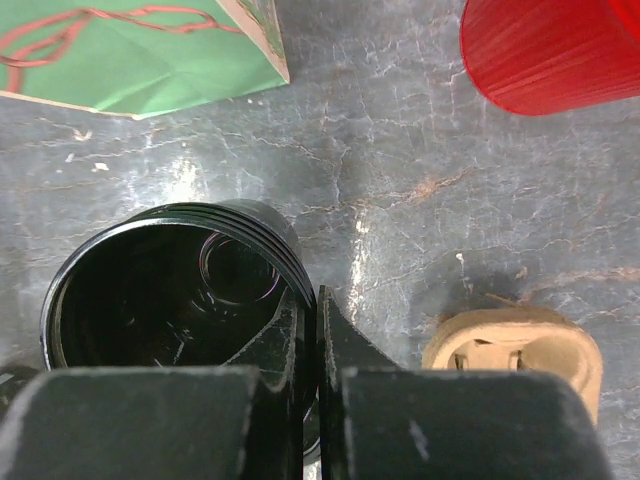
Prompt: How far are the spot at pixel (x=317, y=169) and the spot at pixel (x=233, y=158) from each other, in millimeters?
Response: 59 mm.

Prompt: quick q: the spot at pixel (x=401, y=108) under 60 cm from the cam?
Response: Yes.

